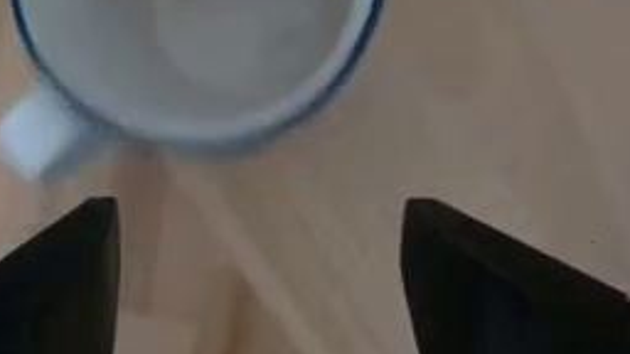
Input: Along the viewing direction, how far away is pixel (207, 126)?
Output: Pixel (207, 126) has a depth from the camera of 16.2 centimeters.
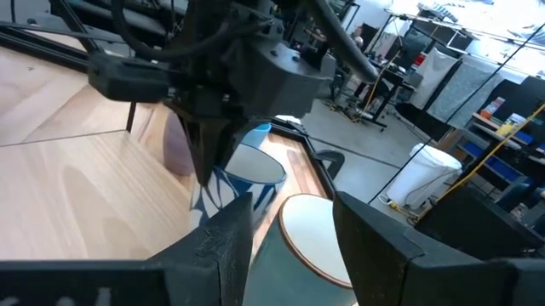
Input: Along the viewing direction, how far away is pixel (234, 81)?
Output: Pixel (234, 81) has a depth from the camera of 19.8 centimeters.
